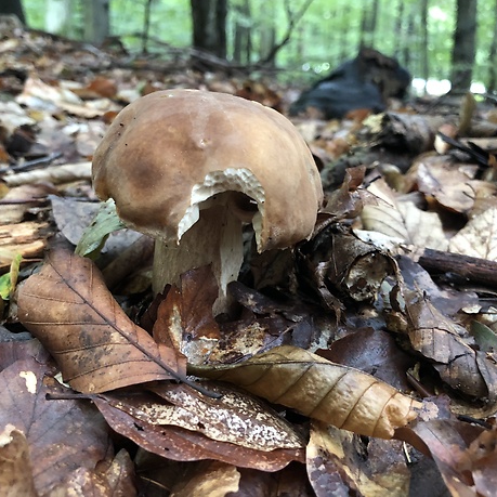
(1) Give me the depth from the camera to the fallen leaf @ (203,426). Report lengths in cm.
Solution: 24.6
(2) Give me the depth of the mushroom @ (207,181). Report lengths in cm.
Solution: 26.5
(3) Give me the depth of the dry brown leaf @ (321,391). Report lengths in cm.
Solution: 25.4
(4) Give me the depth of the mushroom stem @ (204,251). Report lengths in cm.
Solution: 31.3
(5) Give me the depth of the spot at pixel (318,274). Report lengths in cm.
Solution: 32.3
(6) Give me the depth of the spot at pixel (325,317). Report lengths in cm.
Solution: 31.8
